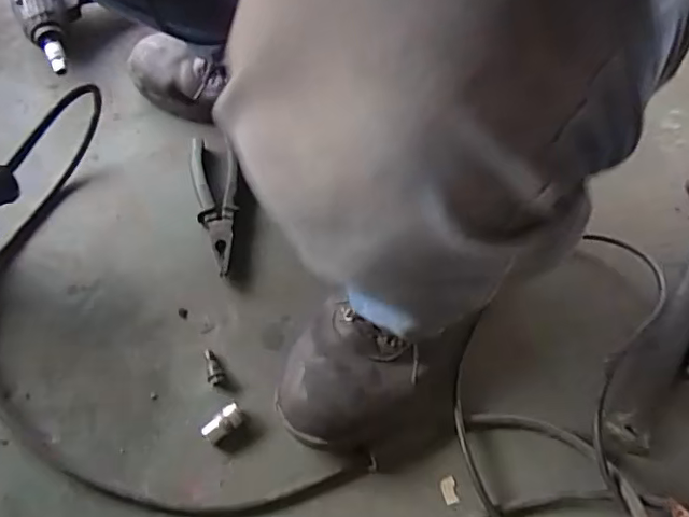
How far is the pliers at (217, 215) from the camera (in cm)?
66.2
